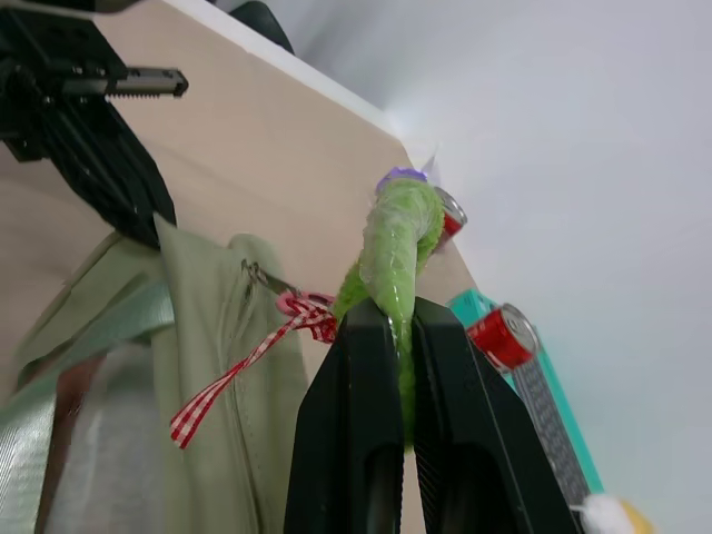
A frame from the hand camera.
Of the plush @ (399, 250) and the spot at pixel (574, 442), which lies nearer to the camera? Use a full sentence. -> Looking at the plush @ (399, 250) and the spot at pixel (574, 442), the camera sits closer to the plush @ (399, 250).
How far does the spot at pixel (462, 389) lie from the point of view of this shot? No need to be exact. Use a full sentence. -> From where the picture was taken, the spot at pixel (462, 389) is about 7 cm away.
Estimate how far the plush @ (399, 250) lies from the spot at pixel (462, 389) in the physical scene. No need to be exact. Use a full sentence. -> The Euclidean distance from the spot at pixel (462, 389) to the plush @ (399, 250) measures 3 cm.
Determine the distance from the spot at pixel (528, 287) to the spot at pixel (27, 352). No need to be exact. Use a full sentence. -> The estimated distance from the spot at pixel (27, 352) to the spot at pixel (528, 287) is 63 cm.
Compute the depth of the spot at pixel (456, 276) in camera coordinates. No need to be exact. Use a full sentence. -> Looking through the camera, the spot at pixel (456, 276) is about 72 cm away.
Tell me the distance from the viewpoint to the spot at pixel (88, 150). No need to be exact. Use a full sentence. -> The z-distance from the camera to the spot at pixel (88, 150) is 17 cm.
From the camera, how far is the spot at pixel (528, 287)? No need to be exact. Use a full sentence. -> The range from the camera to the spot at pixel (528, 287) is 68 cm.
